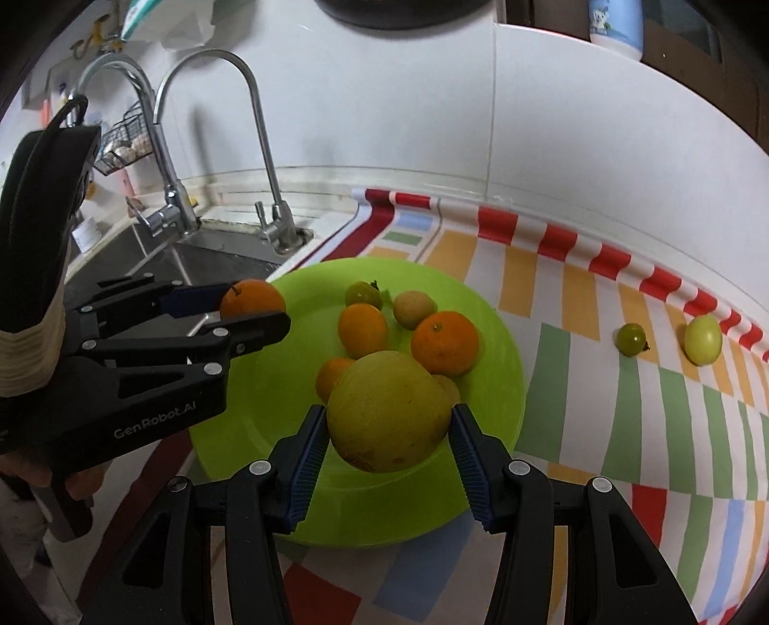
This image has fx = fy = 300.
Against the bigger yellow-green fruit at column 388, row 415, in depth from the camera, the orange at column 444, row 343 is farther.
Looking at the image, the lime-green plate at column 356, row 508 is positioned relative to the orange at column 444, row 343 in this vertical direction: down.
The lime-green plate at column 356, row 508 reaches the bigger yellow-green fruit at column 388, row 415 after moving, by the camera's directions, 0.6 in to the right, 2.2 in up and 1.0 in back.
